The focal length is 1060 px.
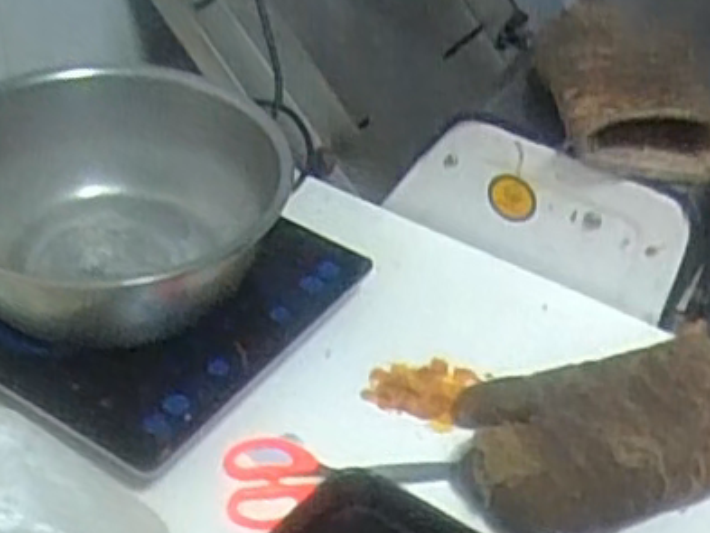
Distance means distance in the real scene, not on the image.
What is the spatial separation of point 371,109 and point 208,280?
593mm

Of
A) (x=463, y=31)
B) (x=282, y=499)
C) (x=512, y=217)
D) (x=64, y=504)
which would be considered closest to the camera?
(x=64, y=504)

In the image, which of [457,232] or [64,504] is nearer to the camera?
[64,504]

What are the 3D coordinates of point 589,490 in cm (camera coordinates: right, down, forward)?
(17.1, 16.3, 76.1)

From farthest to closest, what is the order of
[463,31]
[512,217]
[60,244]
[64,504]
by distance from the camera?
[463,31] > [512,217] > [60,244] > [64,504]

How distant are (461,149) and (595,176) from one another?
128 mm

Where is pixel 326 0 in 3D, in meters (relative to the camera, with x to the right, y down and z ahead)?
(-0.033, -0.304, 1.216)

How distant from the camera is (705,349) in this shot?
0.86 meters

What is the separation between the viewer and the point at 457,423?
844 mm

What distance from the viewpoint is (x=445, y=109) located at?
128.2cm

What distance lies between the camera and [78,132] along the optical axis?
2.788 ft

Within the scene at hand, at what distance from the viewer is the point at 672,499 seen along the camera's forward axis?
774 millimetres

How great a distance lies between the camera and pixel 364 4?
1.23m

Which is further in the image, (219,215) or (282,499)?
(219,215)

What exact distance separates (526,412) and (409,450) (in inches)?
4.07

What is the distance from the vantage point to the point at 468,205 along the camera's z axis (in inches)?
39.07

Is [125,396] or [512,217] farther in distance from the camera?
[512,217]

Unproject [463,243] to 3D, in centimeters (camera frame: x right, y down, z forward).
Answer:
(10.5, -2.3, 102.0)

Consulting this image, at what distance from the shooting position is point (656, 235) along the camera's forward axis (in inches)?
35.86

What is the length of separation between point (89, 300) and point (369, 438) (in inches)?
10.24

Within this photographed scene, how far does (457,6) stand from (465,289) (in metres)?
0.44

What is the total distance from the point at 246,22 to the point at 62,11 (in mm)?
178

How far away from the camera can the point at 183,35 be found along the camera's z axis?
1056mm
